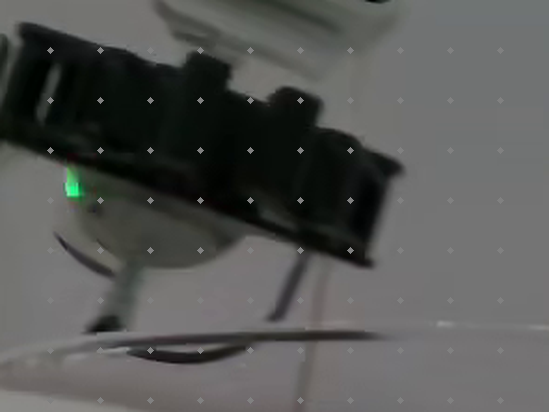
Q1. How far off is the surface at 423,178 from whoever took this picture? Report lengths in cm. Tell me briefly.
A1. Roughly 77.0 centimetres from the viewpoint.

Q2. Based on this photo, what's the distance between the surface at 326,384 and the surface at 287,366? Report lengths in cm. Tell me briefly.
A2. Just about 3.2 centimetres.

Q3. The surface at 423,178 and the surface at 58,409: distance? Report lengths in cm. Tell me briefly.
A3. Somewhere around 29.2 centimetres.

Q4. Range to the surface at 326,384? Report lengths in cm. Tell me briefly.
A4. Approximately 81.2 centimetres.

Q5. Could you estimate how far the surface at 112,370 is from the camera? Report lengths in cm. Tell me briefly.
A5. 80.0 centimetres from the camera.

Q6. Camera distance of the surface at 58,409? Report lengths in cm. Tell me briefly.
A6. Estimated at 76.8 centimetres.

